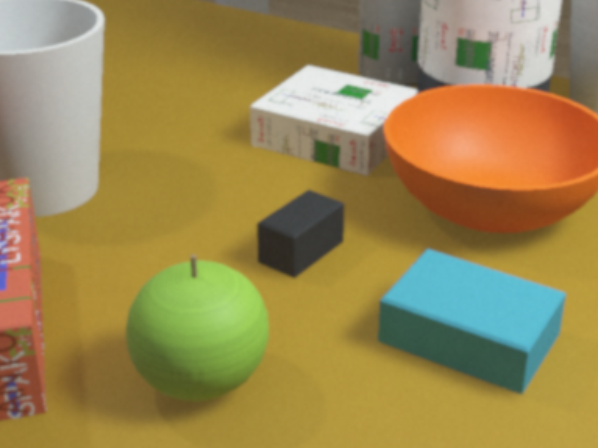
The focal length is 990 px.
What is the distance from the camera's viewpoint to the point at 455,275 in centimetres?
46.2

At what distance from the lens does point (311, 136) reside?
602mm

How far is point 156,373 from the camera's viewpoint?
1.330ft

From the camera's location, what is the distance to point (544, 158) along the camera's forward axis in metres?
0.585

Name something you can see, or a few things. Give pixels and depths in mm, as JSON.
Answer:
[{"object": "block", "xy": [472, 319], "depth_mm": 433}, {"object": "cup", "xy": [28, 92], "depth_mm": 509}, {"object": "bowl", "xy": [498, 153], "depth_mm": 597}]

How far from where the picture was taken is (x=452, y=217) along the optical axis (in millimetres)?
521

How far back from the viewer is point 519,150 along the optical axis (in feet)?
1.948

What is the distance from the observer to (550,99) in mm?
583

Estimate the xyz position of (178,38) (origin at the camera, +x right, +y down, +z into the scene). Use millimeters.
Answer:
(-95, -147, 787)

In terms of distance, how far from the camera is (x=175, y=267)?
421 mm
